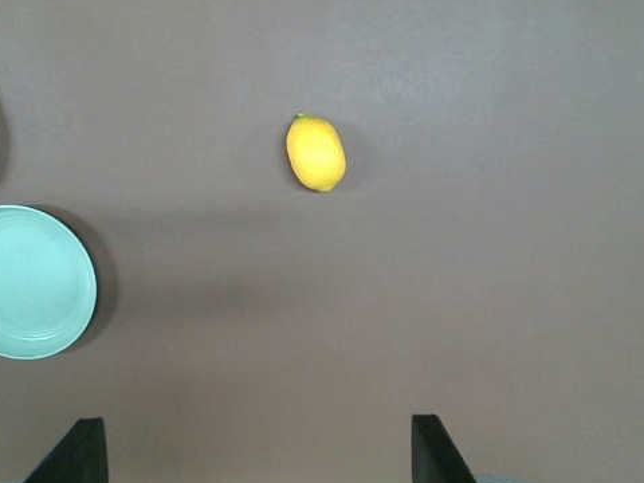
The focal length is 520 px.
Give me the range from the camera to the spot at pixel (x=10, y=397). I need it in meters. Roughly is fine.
Approximately 0.68 meters.
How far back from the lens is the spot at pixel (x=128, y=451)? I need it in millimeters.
Approximately 696 millimeters.
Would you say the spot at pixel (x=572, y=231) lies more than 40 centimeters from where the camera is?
Yes.
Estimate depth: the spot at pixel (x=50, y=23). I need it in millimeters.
Approximately 581 millimeters.
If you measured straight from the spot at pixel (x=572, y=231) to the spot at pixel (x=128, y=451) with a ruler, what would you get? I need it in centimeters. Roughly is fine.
Approximately 64 centimeters.
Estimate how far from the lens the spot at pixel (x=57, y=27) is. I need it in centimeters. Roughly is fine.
Approximately 58 centimeters.
